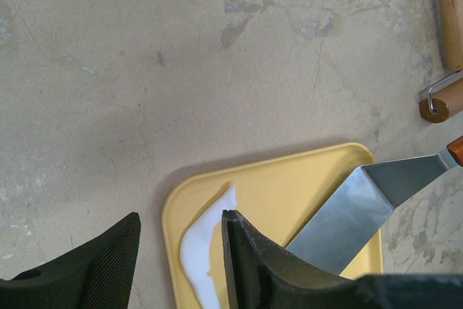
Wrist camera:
A person stands in front of the camera, facing it. Which of their hands, right or left, is farther from the wooden roller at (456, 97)?
right
Turning the photo 90 degrees so its left edge becomes the bottom, would the wooden roller be below or above the gripper?
above
